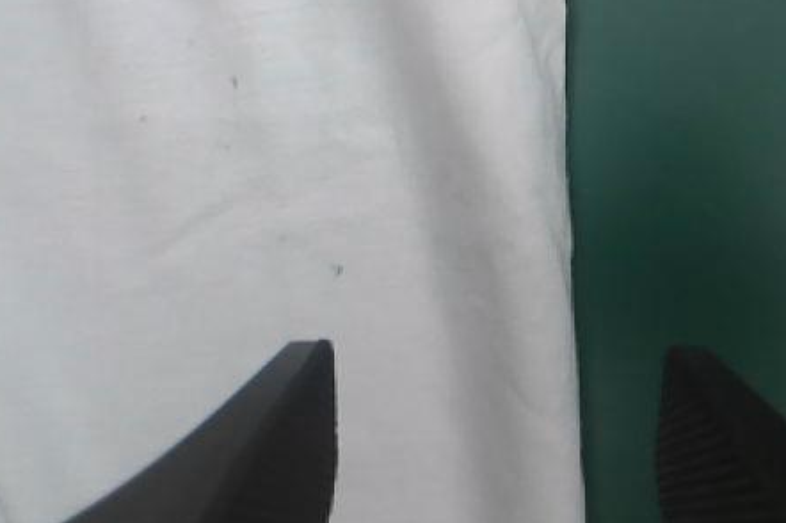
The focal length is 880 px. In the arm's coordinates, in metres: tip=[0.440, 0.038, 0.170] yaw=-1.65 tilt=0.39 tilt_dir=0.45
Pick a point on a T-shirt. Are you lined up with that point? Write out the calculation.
T-shirt: pixel (242, 31)
Spot straight below the gripper: (560, 314)
Offset right in the image ≈ -0.083 m
Offset up in the image ≈ 0.065 m
Image right, in the arm's axes = (cos(yaw), sin(yaw)) = (cos(-1.65), sin(-1.65)) = (-0.079, -0.997)
Image up, in the arm's axes = (-sin(yaw), cos(yaw)) = (0.997, -0.079)
Move = offset right × image right + offset up × image up = -0.083 × (-0.079, -0.997) + 0.065 × (0.997, -0.079) = (0.071, 0.078) m
Target = tip + move = (0.440, 0.038) + (0.071, 0.078) = (0.511, 0.116) m
Distance to move = √(0.071² + 0.078²) = 0.105 m
Lined up (within 0.02 m)? 0.105 ≥ 0.02, so no
